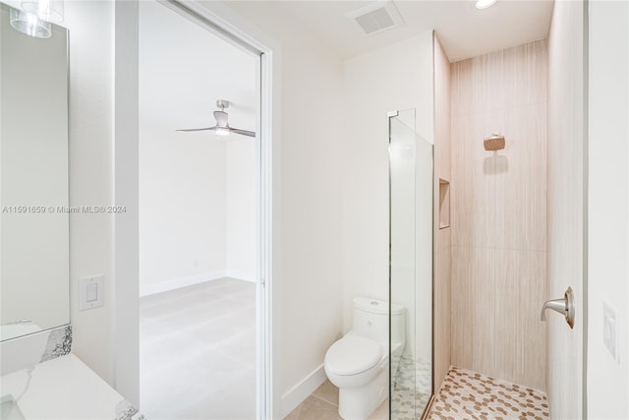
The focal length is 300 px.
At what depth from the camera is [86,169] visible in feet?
3.43

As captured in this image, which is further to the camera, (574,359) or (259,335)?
(259,335)

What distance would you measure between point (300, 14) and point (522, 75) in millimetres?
1749

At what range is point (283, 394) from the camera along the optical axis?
6.17 feet

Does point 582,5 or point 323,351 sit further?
point 323,351

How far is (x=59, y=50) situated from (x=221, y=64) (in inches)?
71.6

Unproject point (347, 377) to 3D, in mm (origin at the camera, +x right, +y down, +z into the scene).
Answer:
(194, 985, 1749)

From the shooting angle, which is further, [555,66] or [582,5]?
[555,66]

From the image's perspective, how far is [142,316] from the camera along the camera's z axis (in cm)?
370

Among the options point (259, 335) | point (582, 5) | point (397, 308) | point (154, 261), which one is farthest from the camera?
point (154, 261)

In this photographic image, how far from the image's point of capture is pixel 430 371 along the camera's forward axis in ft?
6.73

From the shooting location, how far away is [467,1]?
182 centimetres

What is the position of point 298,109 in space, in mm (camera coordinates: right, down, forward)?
(-111, -684, 2025)

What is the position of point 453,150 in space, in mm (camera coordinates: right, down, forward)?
(1189, -504, 2537)

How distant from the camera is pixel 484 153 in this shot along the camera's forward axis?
2.42 meters

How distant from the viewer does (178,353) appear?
107 inches

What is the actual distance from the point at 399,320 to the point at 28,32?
6.21 ft

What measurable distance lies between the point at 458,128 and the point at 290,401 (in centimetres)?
246

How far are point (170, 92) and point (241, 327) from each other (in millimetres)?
2750

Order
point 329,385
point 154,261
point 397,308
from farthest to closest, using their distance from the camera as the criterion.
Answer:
1. point 154,261
2. point 329,385
3. point 397,308

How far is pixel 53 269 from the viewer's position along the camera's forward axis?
98 centimetres

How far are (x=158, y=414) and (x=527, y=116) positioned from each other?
11.0 feet

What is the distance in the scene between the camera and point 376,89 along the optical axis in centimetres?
238
